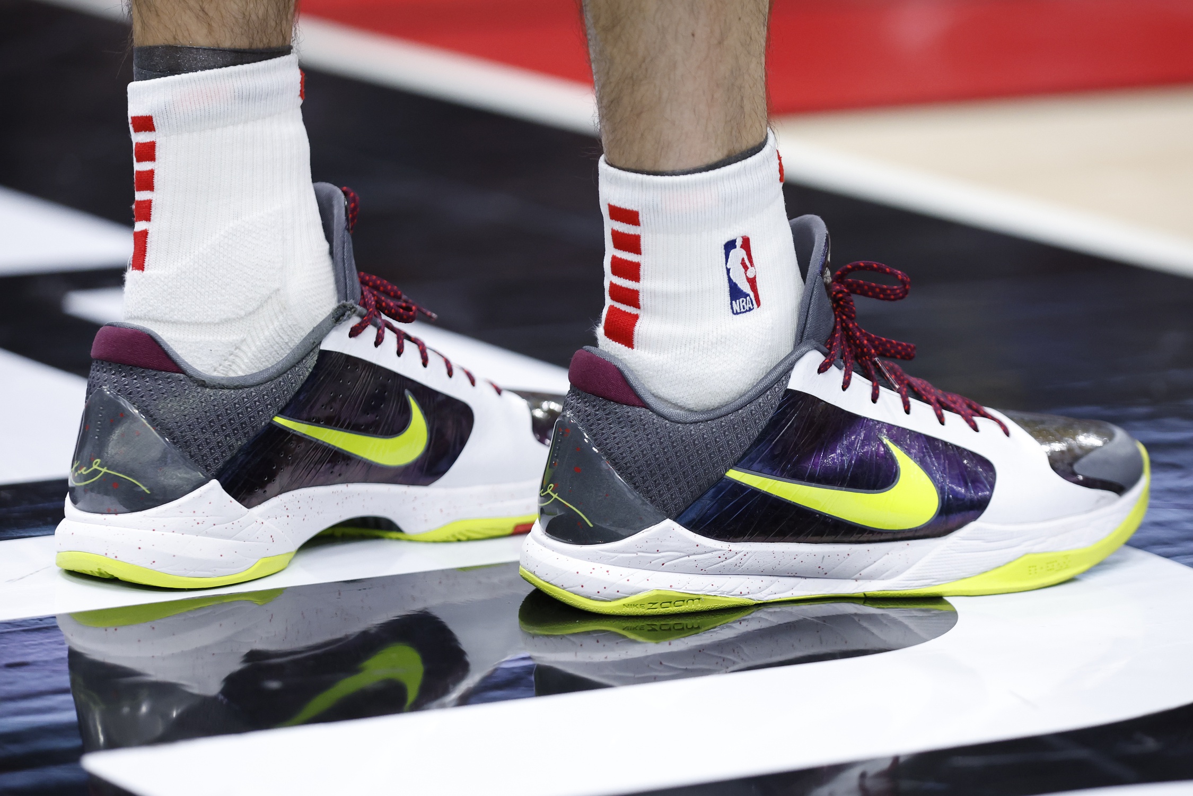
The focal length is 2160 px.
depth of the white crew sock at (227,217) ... 106.7 centimeters.
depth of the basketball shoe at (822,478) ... 104.6 centimeters.
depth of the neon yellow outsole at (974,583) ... 107.5 centimeters.
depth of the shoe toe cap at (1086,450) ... 110.7 centimeters.
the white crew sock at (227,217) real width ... 9.0 centimeters.
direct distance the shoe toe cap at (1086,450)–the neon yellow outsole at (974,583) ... 9.7 centimeters.
